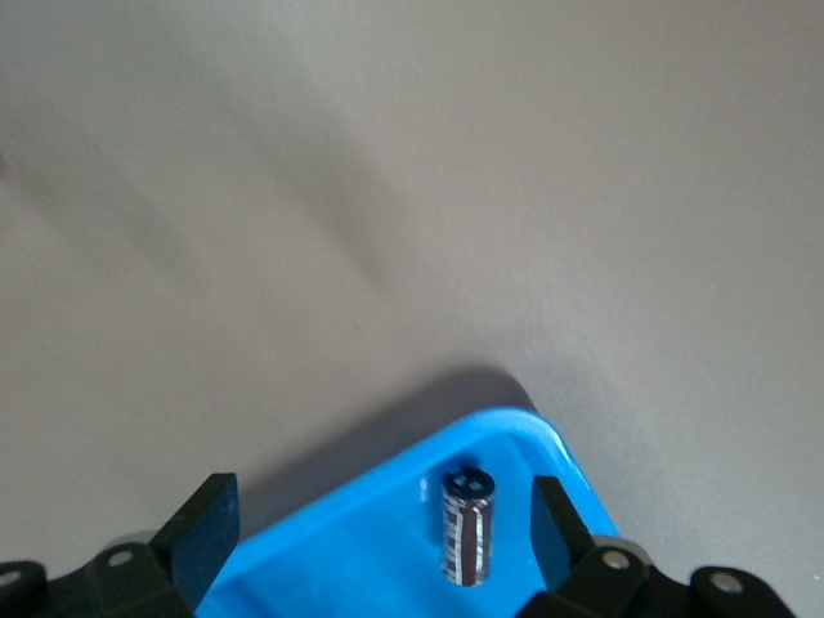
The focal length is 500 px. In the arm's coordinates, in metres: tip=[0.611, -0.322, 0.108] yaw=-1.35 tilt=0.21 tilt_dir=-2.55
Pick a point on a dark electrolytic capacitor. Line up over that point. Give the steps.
Dark electrolytic capacitor: at (468, 488)
Going straight down, the gripper lands at: (381, 371)
Error right in the image: about 0.045 m
Error up in the image: about -0.063 m
Image right, in the arm's axes = (cos(yaw), sin(yaw)) = (cos(-1.35), sin(-1.35)) = (0.219, -0.976)
Image up, in the arm's axes = (-sin(yaw), cos(yaw)) = (0.976, 0.219)
Move = error right * image right + error up * image up = 0.045 * (0.219, -0.976) + (-0.063) * (0.976, 0.219) = (-0.052, -0.058) m
New position = tip + move = (0.611, -0.322) + (-0.052, -0.058) = (0.559, -0.380) m
Distance to move = sqrt((-0.052)^2 + (-0.058)^2) = 0.078 m
Lined up before the move (within 0.02 m)? 0.078 >= 0.02, so no
